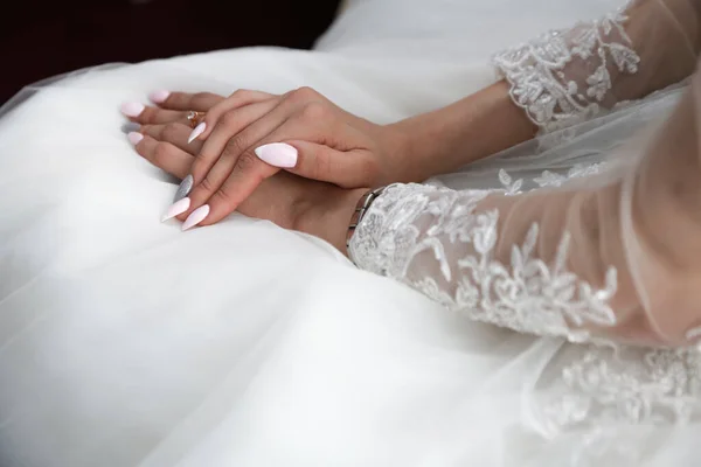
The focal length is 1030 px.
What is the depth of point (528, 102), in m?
0.868
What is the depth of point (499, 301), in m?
0.664
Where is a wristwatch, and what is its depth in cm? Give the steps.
Pixel: (361, 211)
Edge pixels: (346, 248), (375, 188)
Size in the image = √((375 − 346)² + (248 − 188)²) = 67 px
True size ≈ 5.0 cm
Distance = focal length × true size ÷ size in the image = 1030 × 5.0 ÷ 67 = 76.9 cm
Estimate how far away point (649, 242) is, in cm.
59.4
